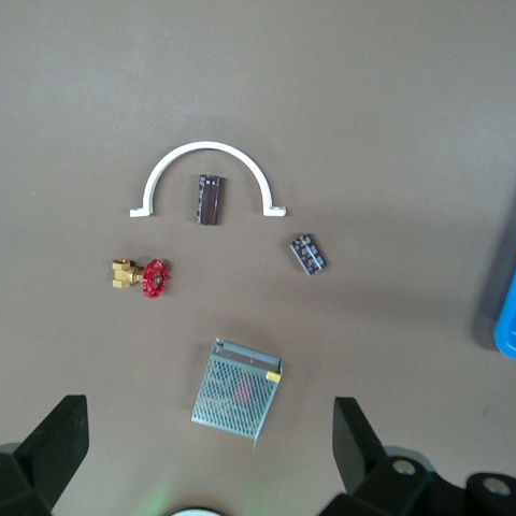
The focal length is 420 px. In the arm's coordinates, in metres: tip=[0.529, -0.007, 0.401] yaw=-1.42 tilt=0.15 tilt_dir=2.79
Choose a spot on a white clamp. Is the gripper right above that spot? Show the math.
White clamp: pixel (270, 210)
Spot straight below the gripper: (250, 243)
Offset right in the image ≈ 0.026 m
Offset up in the image ≈ 0.047 m
Image right, in the arm's axes = (cos(yaw), sin(yaw)) = (cos(-1.42), sin(-1.42)) = (0.150, -0.989)
Image up, in the arm's axes = (-sin(yaw), cos(yaw)) = (0.989, 0.150)
Move = offset right * image right + offset up * image up = 0.026 * (0.150, -0.989) + 0.047 * (0.989, 0.150) = (0.050, -0.019) m
Target = tip + move = (0.529, -0.007) + (0.050, -0.019) = (0.579, -0.026) m
Length of the move = sqrt(0.050^2 + (-0.019)^2) = 0.053 m
Lined up (within 0.02 m)? 0.053 >= 0.02, so no
